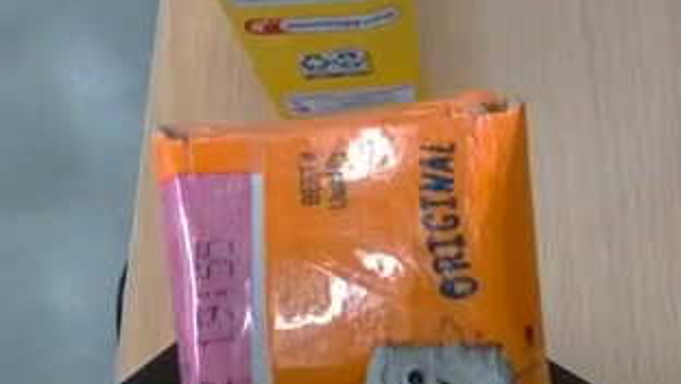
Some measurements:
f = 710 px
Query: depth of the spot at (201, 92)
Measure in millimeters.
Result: The camera is 224 millimeters from the spot at (201, 92).
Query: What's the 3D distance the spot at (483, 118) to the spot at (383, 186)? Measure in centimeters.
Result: My estimate is 1.3 centimeters.
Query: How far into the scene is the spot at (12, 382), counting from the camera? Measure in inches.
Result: I'd estimate 50.6 inches.
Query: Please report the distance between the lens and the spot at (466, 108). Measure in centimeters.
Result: Approximately 7.5 centimeters.
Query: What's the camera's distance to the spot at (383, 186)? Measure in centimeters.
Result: It's roughly 7.2 centimeters from the lens.
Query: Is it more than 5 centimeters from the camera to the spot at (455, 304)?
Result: Yes
